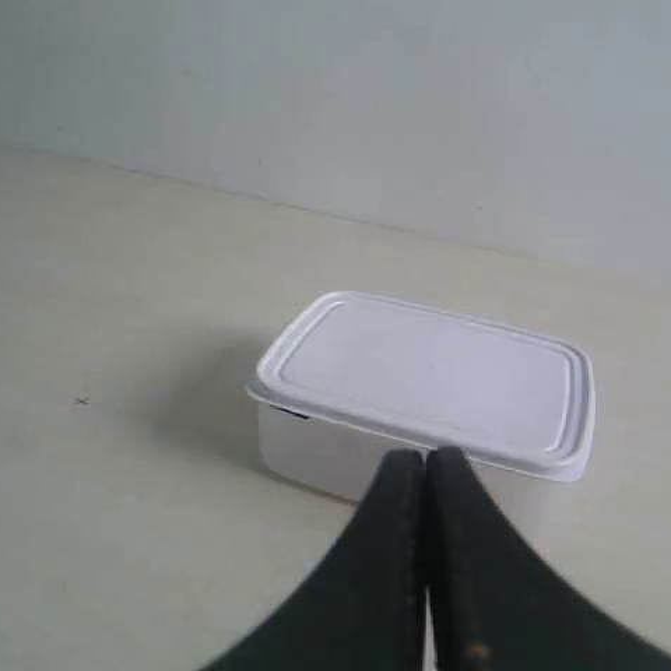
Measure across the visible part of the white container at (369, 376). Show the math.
Real size ~ 17.9 cm
Edge pixels: (255, 373), (590, 448)
Apparent size = sqrt((590 - 255)**2 + (448 - 373)**2) = 343 px
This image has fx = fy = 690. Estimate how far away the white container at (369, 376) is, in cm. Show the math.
Depth = focal length * real size / apparent size = 690 * 17.9 / 343 = 36.0 cm
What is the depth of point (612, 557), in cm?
37.6
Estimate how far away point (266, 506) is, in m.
0.376
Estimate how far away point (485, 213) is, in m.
0.703
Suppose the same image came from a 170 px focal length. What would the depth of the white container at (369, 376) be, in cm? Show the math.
Depth = focal length * real size / apparent size = 170 * 17.9 / 343 = 8.9 cm
